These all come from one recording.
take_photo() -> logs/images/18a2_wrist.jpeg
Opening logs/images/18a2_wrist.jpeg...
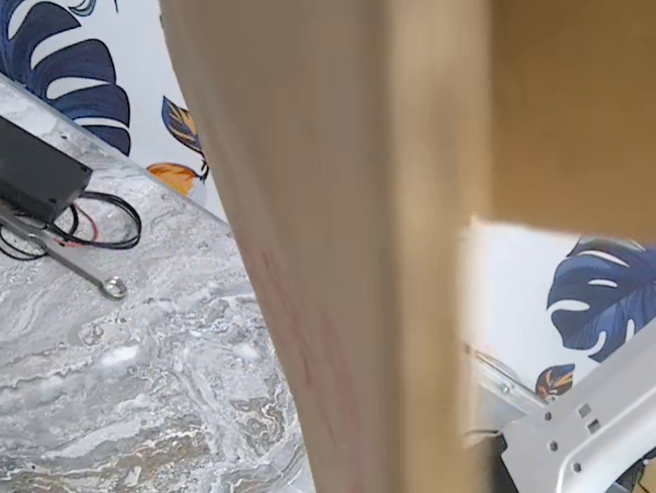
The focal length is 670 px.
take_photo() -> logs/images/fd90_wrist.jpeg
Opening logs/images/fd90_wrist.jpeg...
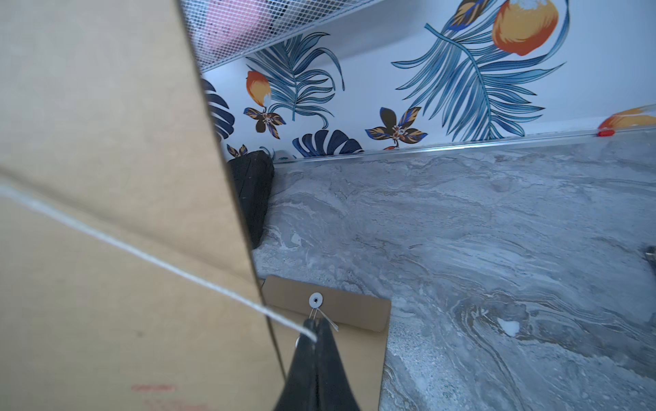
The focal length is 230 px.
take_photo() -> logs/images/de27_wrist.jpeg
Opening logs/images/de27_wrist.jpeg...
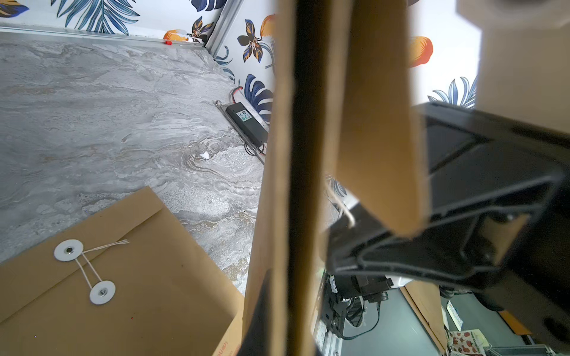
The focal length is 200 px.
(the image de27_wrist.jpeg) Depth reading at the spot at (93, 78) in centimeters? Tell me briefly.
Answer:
Close to 37.3 centimeters.
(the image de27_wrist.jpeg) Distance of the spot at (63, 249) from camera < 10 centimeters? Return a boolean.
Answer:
false
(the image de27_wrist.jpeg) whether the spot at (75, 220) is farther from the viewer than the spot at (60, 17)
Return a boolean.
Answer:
false
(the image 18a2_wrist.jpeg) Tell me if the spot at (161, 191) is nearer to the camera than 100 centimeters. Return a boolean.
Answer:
true
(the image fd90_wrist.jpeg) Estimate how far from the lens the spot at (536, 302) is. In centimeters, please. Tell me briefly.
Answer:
Depth: 28.9 centimeters.
